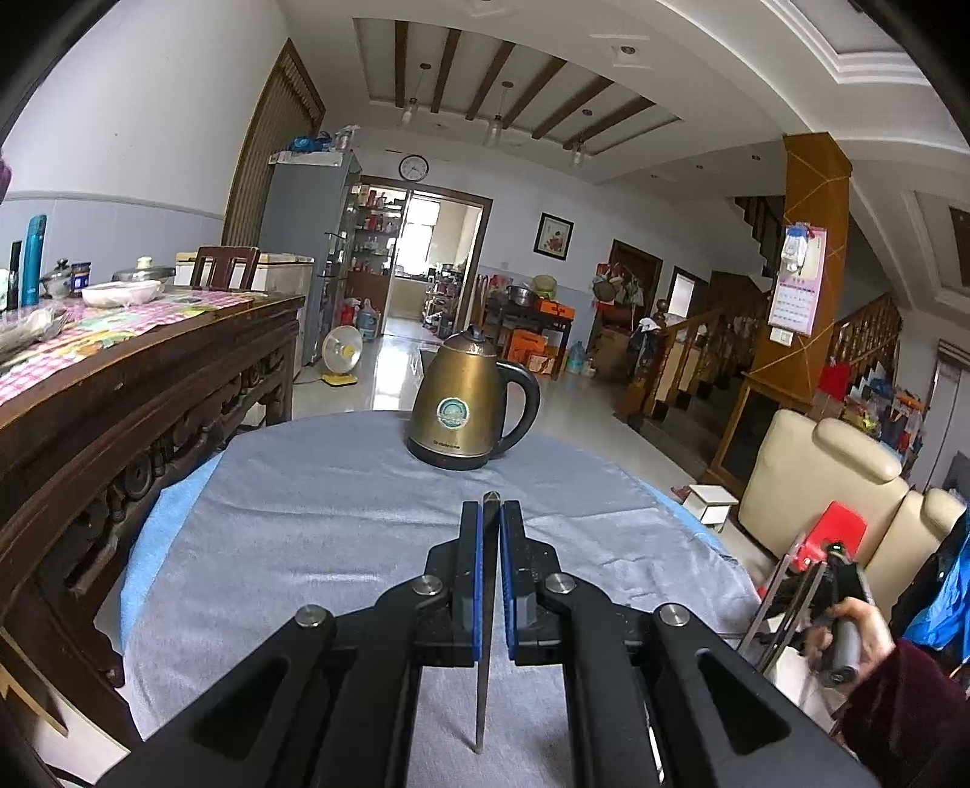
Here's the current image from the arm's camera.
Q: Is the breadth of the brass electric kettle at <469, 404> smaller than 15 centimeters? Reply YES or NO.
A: NO
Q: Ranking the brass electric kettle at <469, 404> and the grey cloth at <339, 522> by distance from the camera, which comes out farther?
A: brass electric kettle
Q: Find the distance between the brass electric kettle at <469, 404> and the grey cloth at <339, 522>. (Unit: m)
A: 0.274
